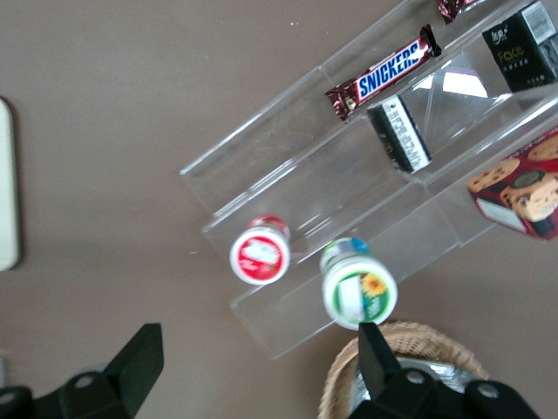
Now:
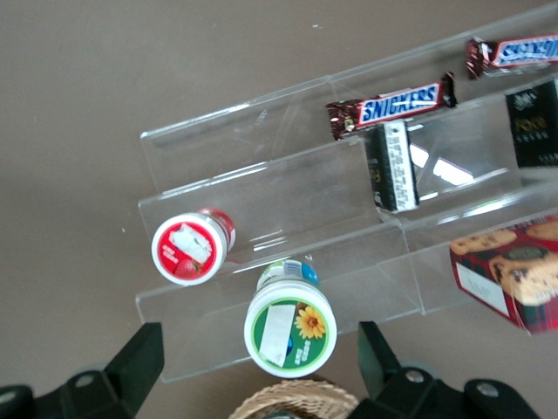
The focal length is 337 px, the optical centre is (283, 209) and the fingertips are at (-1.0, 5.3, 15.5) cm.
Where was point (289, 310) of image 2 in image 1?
[353, 281]
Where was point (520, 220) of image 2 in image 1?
[523, 141]
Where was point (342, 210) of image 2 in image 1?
[368, 181]
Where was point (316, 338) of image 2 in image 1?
[380, 294]
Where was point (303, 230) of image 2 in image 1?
[342, 208]
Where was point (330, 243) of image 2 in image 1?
[367, 215]
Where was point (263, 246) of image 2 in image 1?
[314, 231]
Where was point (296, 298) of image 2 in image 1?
[355, 272]
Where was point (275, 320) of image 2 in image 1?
[346, 292]
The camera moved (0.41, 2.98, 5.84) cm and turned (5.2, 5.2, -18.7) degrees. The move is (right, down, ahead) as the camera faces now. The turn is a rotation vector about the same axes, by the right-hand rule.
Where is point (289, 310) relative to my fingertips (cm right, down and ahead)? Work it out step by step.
In image 1: (353, 281)
Lens distortion: small
Corrected for the turn = (353, 281) rotated by (-5.2, -5.2, 18.7) degrees = (292, 326)
Disparity in y = 326 − 310 = 16 px
Pixels from centre = 326 − 209 = 117 px
Depth = (focal length × move down − pixels from centre × move ahead) / disparity = (337 × 2.98 − 117 × 5.84) / 16 = (1004.26 − 683.28) / 16 = 320.98 / 16 = 20.1 cm
Right of the camera = (x − centre x) × depth / focal length = (289 − 283) × 20.1 / 337 = 0.4 cm
Down from the camera = (y − centre y) × depth / focal length = (310 − 209) × 20.1 / 337 = 6.0 cm
Offset = (right, down, depth) − fingertips = (0.4, 6.0, 20.1) − (-1.0, 5.3, 15.5) = (1.4, 0.7, 4.6) cm
Between the fingers? no
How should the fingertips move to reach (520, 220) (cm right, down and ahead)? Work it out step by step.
In image 1: (523, 141)
Lens distortion: small
Corrected for the turn = (523, 141) rotated by (-5.2, -5.2, 18.7) degrees = (483, 245)
Disparity in x = 483 − 520 = -37 px
Pixels from centre = 483 − 283 = 200 px
Depth = (focal length × move right − pixels from centre × move ahead) / disparity = (337 × 0.41 − 200 × 5.84) / (-37) = (138.17 − 1168) / (-37) = -1029.83 / (-37) = 27.8 cm
Right of the camera ≈ 19.8 cm
Down from the camera ≈ 0.9 cm
Offset = (right, down, depth) − fingertips = (19.8, 0.9, 27.8) − (-1.0, 5.3, 15.5) = (20.8, -4.4, 12.3) cm
Between the fingers? no
